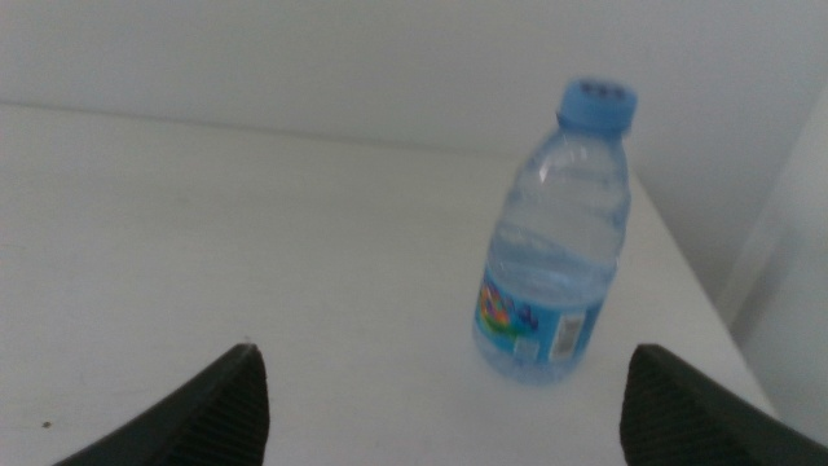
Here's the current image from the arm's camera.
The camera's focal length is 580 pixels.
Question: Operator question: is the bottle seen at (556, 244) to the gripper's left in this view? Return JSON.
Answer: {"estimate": false}

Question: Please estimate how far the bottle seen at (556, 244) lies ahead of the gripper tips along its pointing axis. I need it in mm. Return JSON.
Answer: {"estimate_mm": 157}

